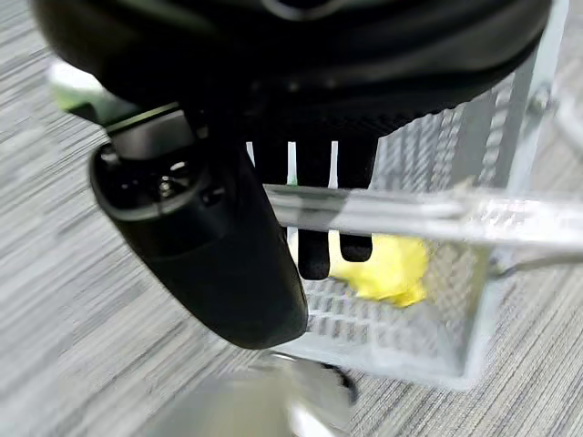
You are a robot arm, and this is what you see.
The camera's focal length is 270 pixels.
Operator: The spot at (x=144, y=118) vs the spot at (x=57, y=212): is the first one nearer the camera?
Robot: yes
Operator: Check: the spot at (x=560, y=423) nearer than 300 millimetres to camera?
Robot: no
Operator: Given the spot at (x=441, y=392) and the spot at (x=294, y=328), return the one closer to the camera.
Robot: the spot at (x=294, y=328)
Operator: The spot at (x=555, y=156) is how far from the camera?
Robot: 743 millimetres
Operator: In the actual world, the spot at (x=294, y=328) is how far from the spot at (x=555, y=156)?
Robot: 993 millimetres
